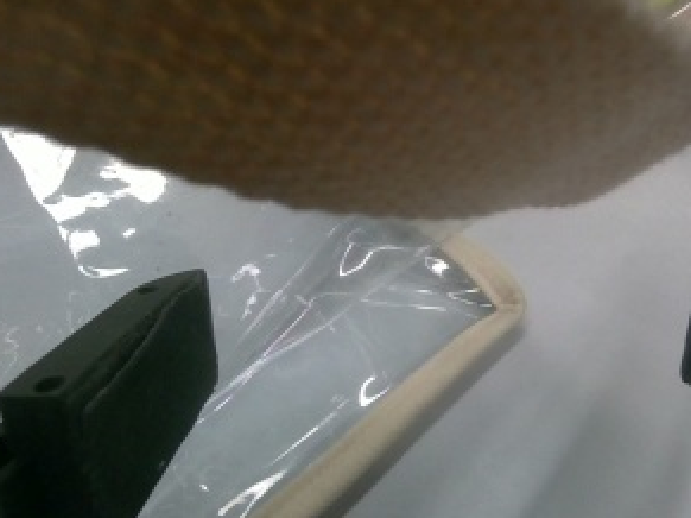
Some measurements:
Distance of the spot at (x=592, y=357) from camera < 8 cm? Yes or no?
no
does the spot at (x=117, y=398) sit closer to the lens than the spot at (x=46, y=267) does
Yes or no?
yes
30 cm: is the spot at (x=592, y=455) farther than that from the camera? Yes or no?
no
